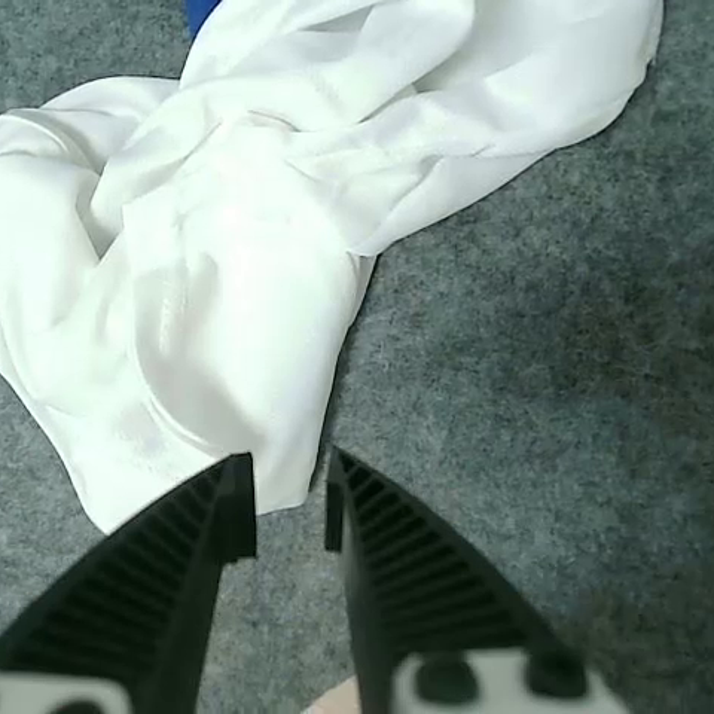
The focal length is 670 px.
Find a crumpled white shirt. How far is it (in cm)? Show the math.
Position in the image: (222, 253)
Edges: (8, 382), (657, 49)
Size in pixels = √((657 - 8)² + (382 - 49)²) = 729 px
True size ≈ 24.2 cm
Depth = focal length × true size / size in pixels = 670 × 24.2 / 729 = 22.2 cm
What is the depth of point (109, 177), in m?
0.216
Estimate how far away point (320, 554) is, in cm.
24.0
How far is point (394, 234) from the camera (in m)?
0.214
